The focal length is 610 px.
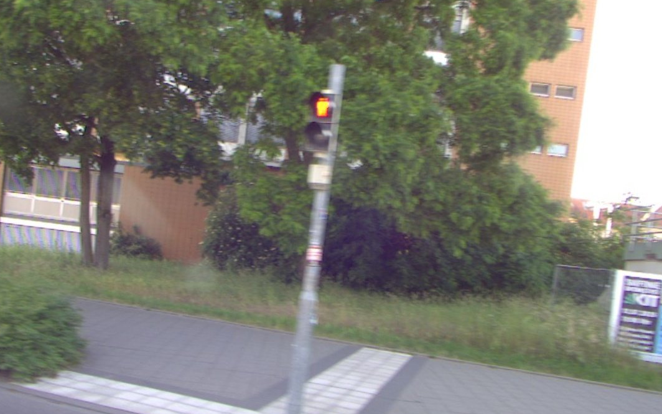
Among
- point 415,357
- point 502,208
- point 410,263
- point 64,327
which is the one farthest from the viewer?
point 410,263

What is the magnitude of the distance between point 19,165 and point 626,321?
18822 millimetres

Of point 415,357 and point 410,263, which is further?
point 410,263

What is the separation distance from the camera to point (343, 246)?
81.4 feet

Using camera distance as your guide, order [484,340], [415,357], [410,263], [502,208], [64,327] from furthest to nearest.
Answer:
1. [410,263]
2. [502,208]
3. [484,340]
4. [415,357]
5. [64,327]

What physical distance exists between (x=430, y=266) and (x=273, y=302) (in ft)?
24.7

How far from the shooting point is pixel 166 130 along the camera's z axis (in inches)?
481

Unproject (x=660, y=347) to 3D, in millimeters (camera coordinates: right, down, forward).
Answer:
(6729, 2799, 13079)

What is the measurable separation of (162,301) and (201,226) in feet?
46.4

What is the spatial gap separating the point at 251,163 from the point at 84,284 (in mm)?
5541

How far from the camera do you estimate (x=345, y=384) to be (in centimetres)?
815

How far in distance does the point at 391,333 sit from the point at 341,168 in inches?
133

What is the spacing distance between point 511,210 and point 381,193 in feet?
13.5

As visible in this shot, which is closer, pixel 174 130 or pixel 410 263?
pixel 174 130

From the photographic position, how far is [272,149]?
42.7 ft

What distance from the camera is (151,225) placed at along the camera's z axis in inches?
1094

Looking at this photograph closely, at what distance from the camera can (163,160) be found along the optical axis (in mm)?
13893

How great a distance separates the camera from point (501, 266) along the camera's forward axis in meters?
21.7

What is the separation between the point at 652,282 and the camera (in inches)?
519

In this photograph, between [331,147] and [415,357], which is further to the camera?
[415,357]

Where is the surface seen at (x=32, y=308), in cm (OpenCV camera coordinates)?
(-342, 110, 667)

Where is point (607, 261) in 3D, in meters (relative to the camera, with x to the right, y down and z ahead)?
(9.90, 1.94, 23.12)

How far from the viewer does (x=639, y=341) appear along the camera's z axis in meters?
13.1
